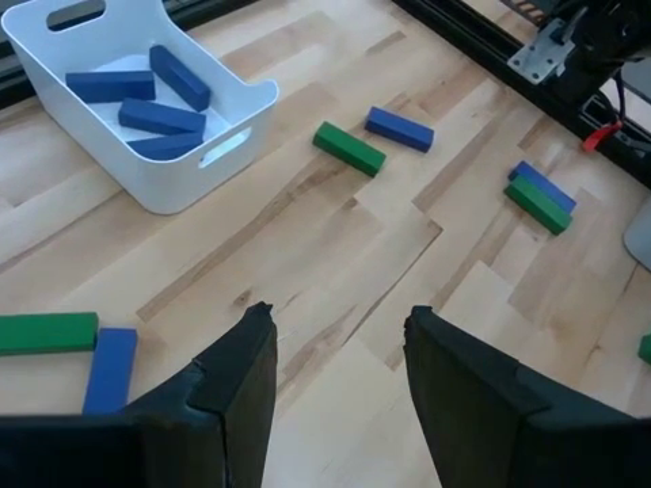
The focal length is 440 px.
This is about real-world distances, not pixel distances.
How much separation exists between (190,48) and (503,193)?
35.8 centimetres

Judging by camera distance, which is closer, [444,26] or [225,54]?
[225,54]

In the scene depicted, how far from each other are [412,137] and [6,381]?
421mm

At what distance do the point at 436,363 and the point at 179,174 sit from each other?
281mm

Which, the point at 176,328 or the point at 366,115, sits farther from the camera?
the point at 366,115

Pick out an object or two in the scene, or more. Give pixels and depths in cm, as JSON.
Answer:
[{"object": "blue block", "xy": [109, 369], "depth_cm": 28.3}, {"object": "green block", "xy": [33, 334], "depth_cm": 28.1}]

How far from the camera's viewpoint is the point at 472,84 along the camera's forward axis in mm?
583

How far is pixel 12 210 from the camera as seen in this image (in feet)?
1.088

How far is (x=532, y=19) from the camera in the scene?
0.714m

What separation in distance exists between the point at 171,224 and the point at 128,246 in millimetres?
40

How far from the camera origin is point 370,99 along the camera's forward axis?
51.4 centimetres

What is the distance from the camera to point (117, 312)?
317 mm

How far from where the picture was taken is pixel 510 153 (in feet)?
1.747

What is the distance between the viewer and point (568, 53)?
619 millimetres

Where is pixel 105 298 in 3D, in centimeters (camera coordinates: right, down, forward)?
(-16.5, 4.1, 31.9)

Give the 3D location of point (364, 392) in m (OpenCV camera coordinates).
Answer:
(0.029, 0.115, 0.340)

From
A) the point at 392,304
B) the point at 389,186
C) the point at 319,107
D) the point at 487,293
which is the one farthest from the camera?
the point at 319,107

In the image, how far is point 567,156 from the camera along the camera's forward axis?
0.559 m
